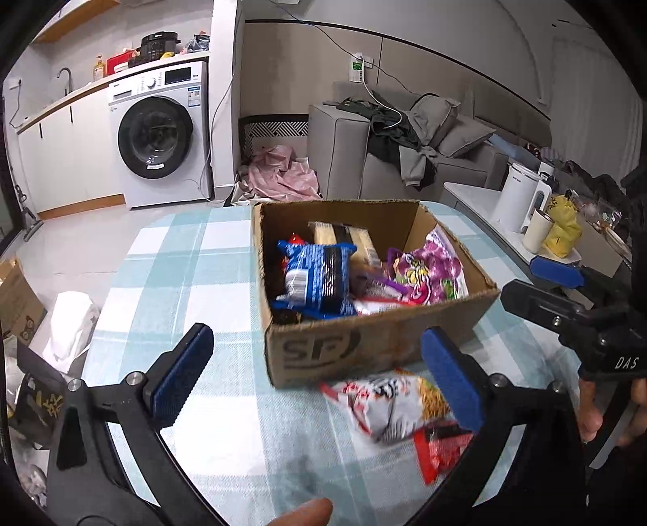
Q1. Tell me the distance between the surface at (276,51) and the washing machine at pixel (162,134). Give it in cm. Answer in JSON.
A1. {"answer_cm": 98.2}

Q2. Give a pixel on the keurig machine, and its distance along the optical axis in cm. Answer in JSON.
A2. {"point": null, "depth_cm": null}

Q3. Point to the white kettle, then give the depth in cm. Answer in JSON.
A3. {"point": [516, 194], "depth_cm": 64.1}

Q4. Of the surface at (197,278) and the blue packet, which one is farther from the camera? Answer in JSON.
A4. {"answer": "surface at (197,278)"}

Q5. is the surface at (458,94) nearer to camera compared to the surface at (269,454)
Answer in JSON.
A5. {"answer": false}

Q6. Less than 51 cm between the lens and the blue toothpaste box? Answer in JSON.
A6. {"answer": null}

